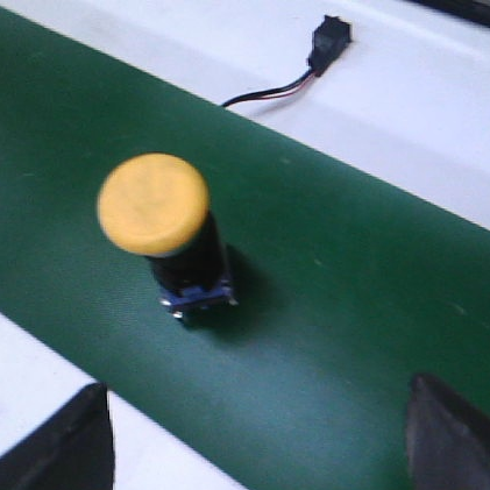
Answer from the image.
Tell me how to nudge the arm so it's aiming right at the yellow button. I need it in millimeters. -> Left by 32 millimeters; up by 32 millimeters
Question for the scene: gripper goes 40 millimeters ahead in its facing direction — is the yellow button still beyond it? -> Yes
